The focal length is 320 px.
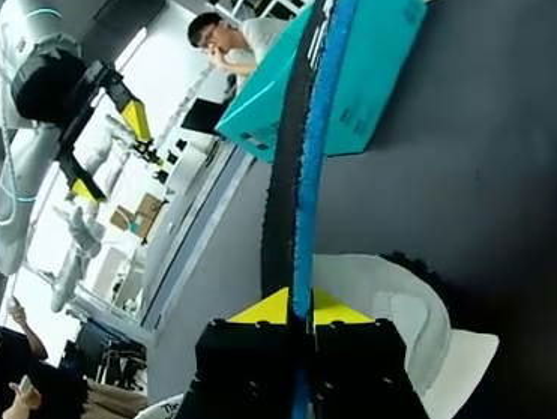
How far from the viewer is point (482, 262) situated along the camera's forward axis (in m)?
0.175

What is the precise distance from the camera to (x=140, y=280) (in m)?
4.071

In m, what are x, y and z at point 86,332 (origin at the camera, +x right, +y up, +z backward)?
(-1.394, -0.923, -1.857)

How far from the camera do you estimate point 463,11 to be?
1.014ft

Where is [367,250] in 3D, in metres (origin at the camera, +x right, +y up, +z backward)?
(0.082, -0.039, -0.286)

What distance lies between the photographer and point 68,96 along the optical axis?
283 millimetres

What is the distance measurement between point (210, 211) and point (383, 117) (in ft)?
3.117

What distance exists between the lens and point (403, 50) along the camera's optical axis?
38.5 cm

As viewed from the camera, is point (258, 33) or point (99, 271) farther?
point (99, 271)

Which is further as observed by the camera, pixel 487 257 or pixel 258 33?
pixel 258 33

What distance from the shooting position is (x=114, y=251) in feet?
13.761

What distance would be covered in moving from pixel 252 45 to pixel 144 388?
413.7cm

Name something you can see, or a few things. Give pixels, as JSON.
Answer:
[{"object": "insole", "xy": [302, 120]}, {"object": "shoe", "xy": [400, 323]}]

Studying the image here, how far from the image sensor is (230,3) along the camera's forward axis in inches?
166.98

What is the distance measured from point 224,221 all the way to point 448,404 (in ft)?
2.231

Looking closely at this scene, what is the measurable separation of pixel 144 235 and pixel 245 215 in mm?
4085

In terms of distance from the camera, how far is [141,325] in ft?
3.867

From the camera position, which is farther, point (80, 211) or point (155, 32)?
point (155, 32)
